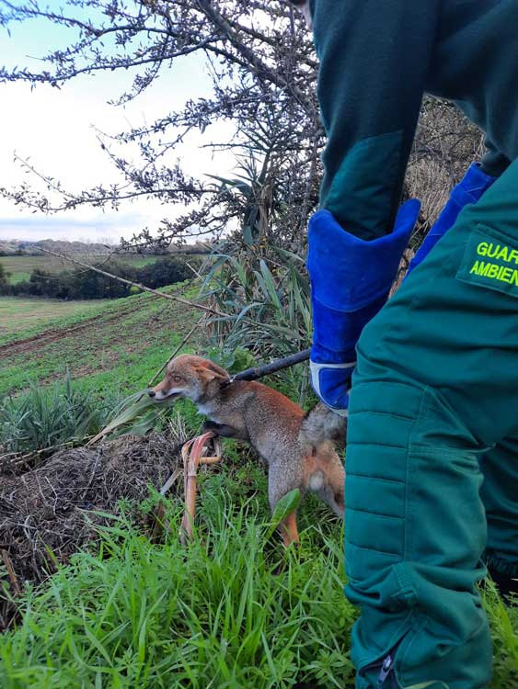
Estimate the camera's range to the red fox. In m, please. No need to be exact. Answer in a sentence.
The image puts the red fox at a depth of 1.6 m.
